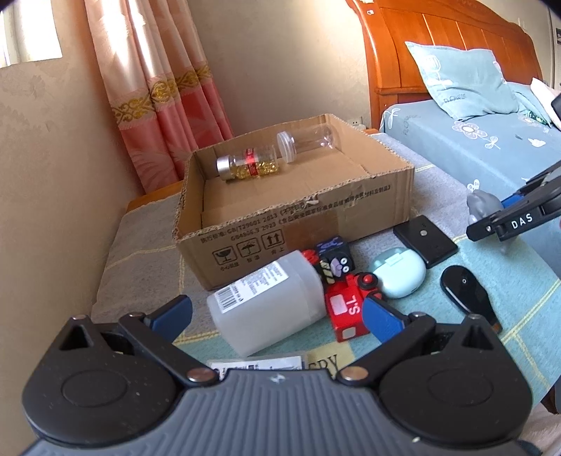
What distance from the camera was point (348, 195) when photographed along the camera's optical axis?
0.776 feet

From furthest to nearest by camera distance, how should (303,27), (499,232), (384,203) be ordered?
(303,27), (384,203), (499,232)

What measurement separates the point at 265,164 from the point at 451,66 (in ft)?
3.522

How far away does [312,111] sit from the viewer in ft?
3.660

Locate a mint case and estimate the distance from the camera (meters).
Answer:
[398, 274], 0.217 meters

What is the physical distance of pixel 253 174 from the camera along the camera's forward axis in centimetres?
39.9

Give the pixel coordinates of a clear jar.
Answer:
(309, 142)

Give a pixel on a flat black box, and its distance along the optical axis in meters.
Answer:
(426,240), 0.252 meters

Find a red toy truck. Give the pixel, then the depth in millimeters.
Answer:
[347, 309], 197 millimeters

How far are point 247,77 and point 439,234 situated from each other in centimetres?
101.2

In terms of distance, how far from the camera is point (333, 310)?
199mm

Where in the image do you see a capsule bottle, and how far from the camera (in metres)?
(249, 165), 0.389 metres

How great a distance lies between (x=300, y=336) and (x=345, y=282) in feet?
0.201

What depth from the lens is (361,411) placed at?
0.151ft

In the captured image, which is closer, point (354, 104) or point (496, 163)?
point (496, 163)

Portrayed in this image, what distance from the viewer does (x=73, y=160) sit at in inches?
12.60

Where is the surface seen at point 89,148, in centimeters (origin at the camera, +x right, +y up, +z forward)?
(-34.9, 16.0, 37.2)

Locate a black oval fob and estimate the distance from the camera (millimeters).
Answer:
(463,291), 193 millimeters

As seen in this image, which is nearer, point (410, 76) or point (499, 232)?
point (499, 232)

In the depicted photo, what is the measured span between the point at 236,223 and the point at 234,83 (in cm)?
97.3

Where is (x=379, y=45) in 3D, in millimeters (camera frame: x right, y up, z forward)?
(420, 781, 801)

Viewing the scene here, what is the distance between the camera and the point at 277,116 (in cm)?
109.2

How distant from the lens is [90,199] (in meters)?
0.359
